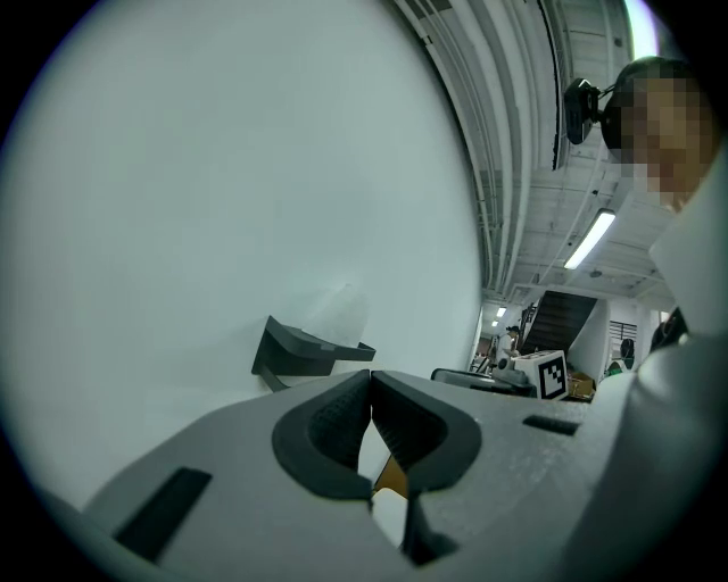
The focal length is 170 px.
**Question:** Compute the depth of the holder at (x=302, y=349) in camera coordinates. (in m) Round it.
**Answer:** 0.18 m.

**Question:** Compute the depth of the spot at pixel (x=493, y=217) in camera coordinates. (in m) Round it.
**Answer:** 1.57 m.

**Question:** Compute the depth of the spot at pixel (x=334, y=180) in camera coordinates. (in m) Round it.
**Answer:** 0.28 m.

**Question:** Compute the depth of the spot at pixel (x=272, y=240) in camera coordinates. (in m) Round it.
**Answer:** 0.22 m.

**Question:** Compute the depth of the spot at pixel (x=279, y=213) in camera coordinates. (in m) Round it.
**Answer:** 0.22 m.

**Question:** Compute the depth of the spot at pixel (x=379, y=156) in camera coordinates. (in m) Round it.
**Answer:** 0.36 m.

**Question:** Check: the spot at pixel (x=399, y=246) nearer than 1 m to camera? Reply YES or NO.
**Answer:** YES.

